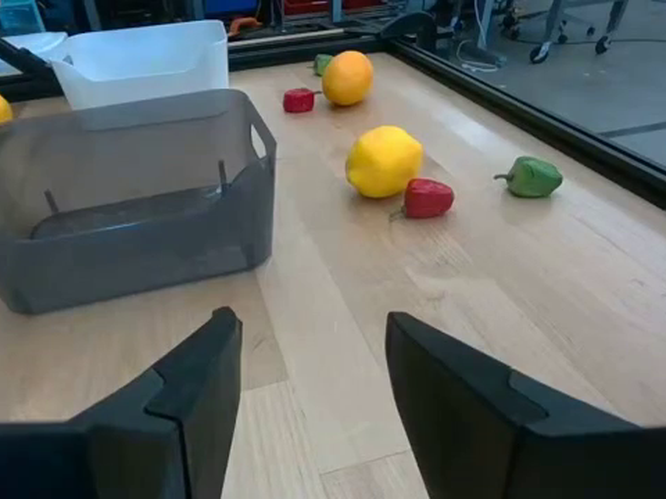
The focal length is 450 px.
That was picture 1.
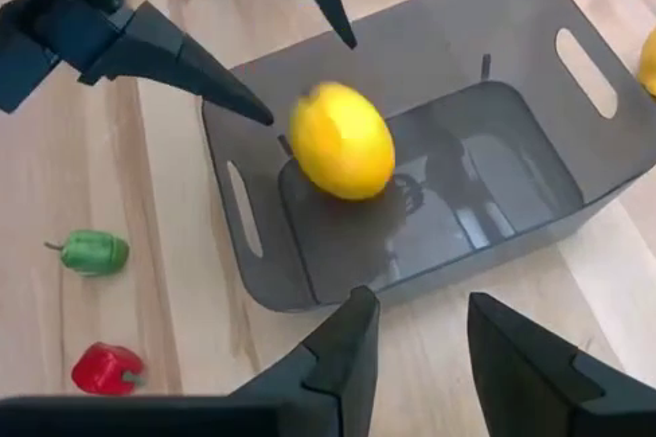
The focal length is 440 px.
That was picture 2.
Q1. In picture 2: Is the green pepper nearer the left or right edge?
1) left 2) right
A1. 1

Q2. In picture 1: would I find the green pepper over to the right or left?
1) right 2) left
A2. 1

